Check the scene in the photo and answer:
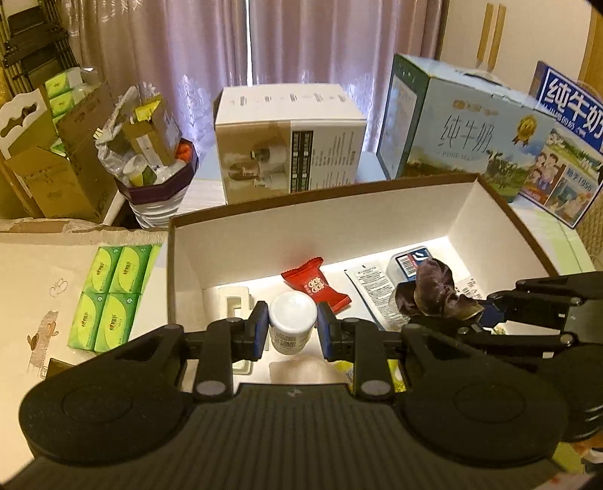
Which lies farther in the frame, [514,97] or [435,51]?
[435,51]

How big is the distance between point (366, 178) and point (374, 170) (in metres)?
0.03

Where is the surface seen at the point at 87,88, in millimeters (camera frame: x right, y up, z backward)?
(-807, 594, -742)

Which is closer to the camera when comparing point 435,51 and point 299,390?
point 299,390

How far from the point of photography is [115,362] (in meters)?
0.06

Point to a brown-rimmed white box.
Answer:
(320, 225)

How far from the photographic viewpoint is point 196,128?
1.31 metres

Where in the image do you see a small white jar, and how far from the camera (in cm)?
[292,323], 12.4 cm

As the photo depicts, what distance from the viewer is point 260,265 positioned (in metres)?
0.30

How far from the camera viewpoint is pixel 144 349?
0.08 meters

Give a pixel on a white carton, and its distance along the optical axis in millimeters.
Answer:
(290, 139), 315 millimeters

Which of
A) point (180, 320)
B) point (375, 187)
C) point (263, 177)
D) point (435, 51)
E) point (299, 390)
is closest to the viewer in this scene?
point (299, 390)

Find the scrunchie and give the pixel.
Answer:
(430,290)

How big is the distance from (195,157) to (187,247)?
2.595 ft

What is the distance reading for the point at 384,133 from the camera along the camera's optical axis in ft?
1.43

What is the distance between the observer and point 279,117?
30.1 cm

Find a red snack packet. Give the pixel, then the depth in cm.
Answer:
(316, 284), 28.7 cm

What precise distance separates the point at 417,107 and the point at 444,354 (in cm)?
32.9

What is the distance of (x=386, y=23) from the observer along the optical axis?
2.887 feet

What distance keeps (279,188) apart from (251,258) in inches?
4.92

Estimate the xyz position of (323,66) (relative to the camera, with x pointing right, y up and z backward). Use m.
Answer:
(0.126, 0.789, -1.089)

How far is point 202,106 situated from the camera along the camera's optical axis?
1.22 meters
